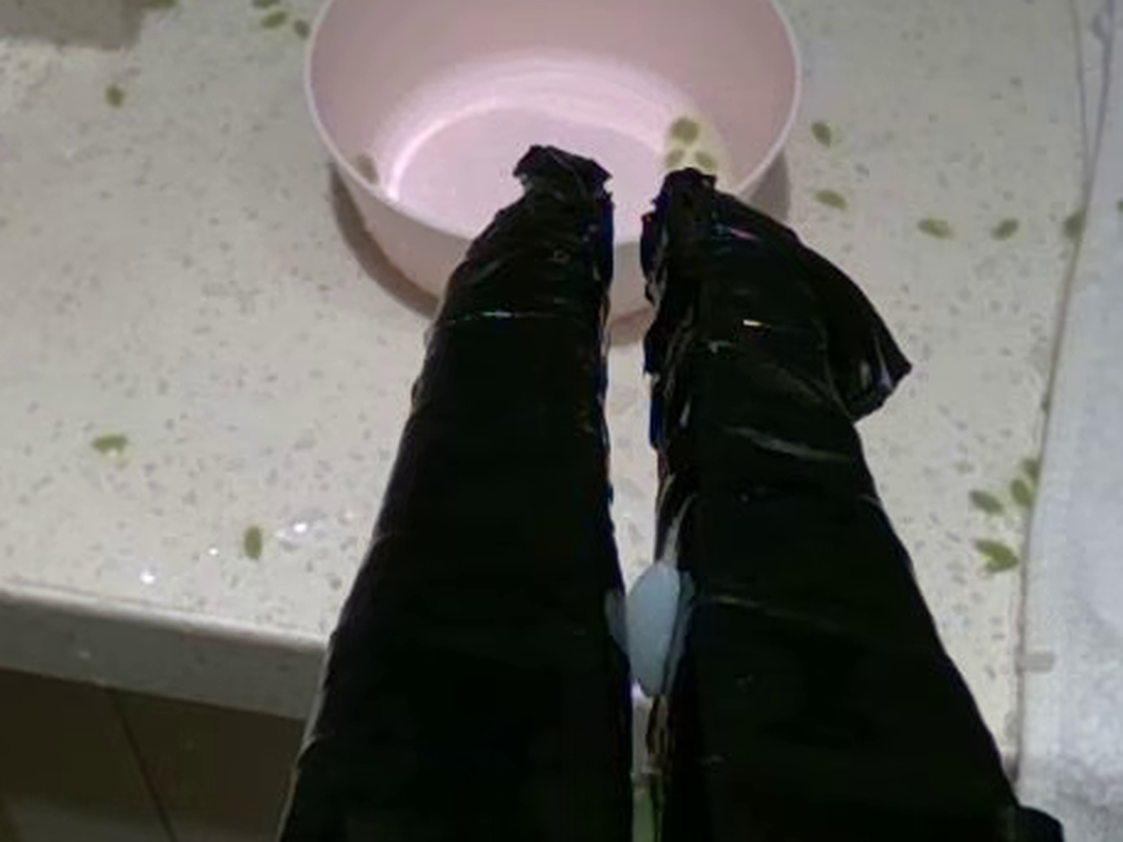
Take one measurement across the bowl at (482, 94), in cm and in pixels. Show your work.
Physical size ≈ 12.6 cm
Opposite edges: (305, 76), (790, 127)
Apparent size = √((790 − 305)² + (127 − 76)²) = 488 px
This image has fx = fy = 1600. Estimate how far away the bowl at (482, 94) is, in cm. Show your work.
Depth = focal length × physical size ÷ apparent size = 1600 × 12.6 ÷ 488 = 41.3 cm
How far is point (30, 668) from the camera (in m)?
0.379
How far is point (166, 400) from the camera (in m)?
0.389
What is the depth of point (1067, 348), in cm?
40.1
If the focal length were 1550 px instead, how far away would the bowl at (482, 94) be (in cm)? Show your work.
Depth = focal length × physical size ÷ apparent size = 1550 × 12.6 ÷ 488 = 40.0 cm
